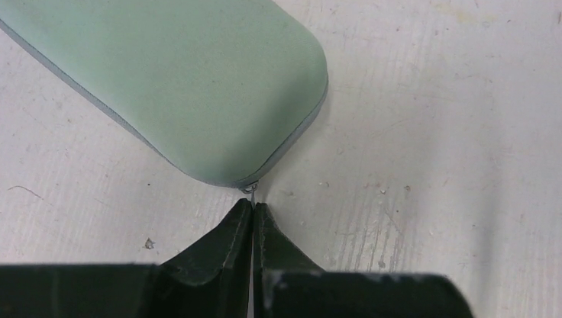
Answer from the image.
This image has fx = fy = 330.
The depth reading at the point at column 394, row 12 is 170 mm.
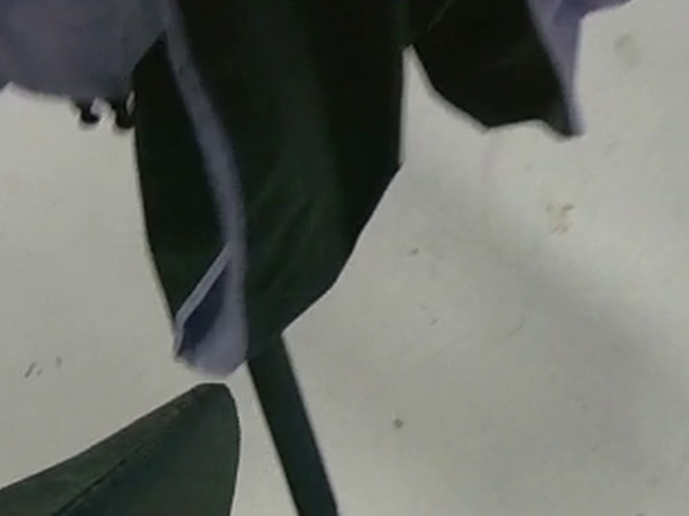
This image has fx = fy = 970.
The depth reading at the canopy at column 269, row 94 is 120 mm.
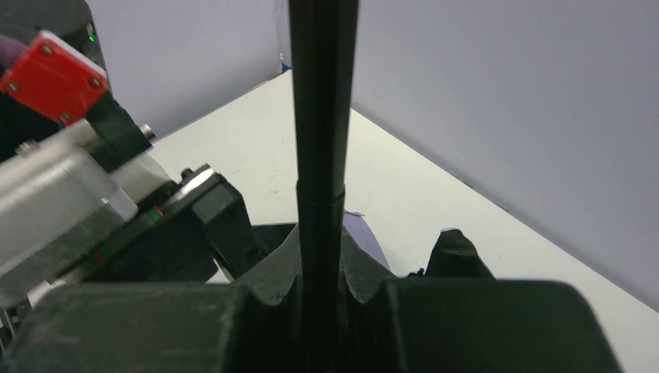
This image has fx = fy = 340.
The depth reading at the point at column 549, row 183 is 546 mm.
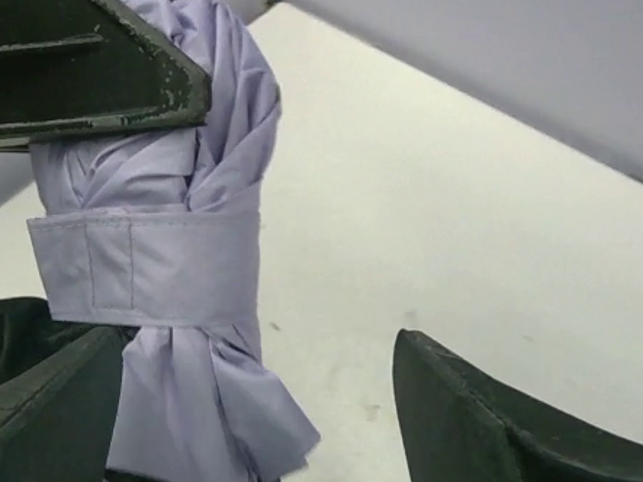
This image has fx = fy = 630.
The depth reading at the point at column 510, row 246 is 624 mm.
